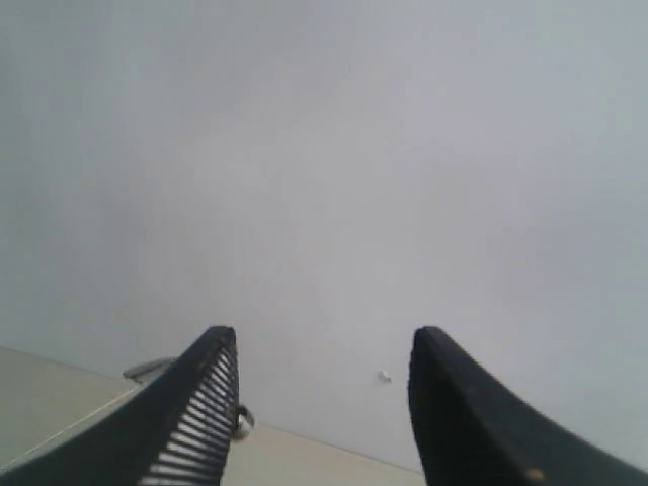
how far away is the surface at (358, 375) from the camera in this shot
a) 117.5 cm
b) 217.0 cm
c) 34.4 cm
d) 63.6 cm
d
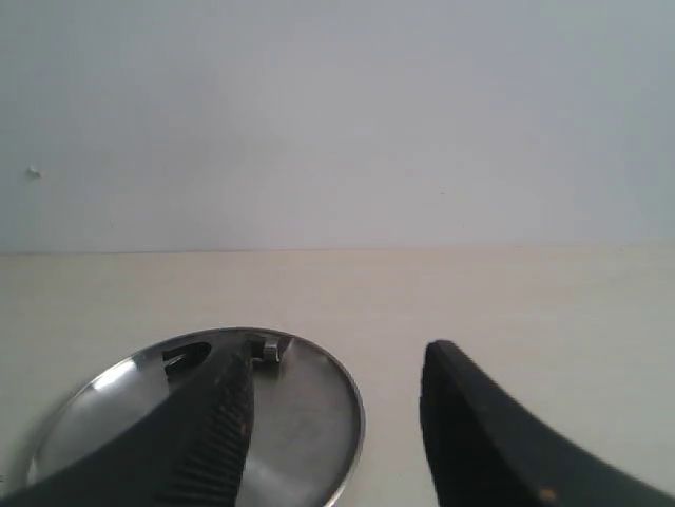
how far away is the surface at (465, 50) from the camera in this shot
a) 60.1 cm
b) 7.1 cm
c) 14.5 cm
d) 29.5 cm
a
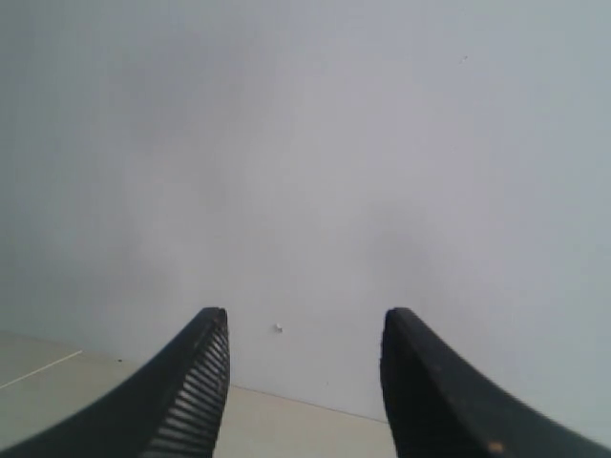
how far away is the surface at (242, 107) from the camera in this shot
a) 126.8 cm
b) 73.4 cm
c) 218.8 cm
d) 42.5 cm
b
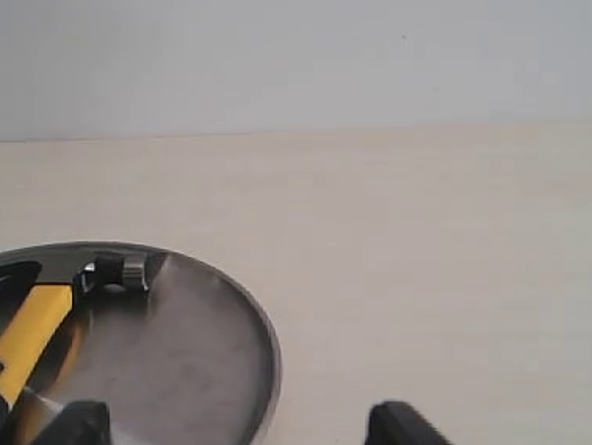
how far away is the surface at (503, 392) from the camera in this shot
a) 331.6 cm
b) 163.3 cm
c) 80.4 cm
d) 39.6 cm
d
